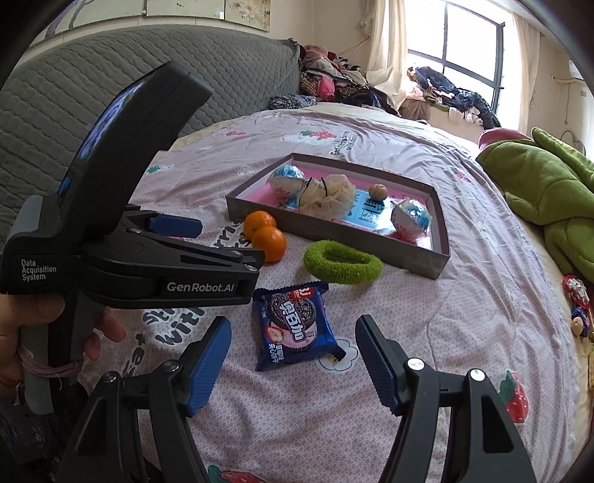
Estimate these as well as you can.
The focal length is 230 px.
closer one (the spot at column 422, row 281, the spot at column 303, row 396): The spot at column 303, row 396
farther from camera (the spot at column 121, row 193 vs the spot at column 271, row 214): The spot at column 271, row 214
the spot at column 397, row 266 vs the spot at column 225, row 327 nearer: The spot at column 225, row 327
the spot at column 438, row 376 depth from viewpoint: 6.4 cm
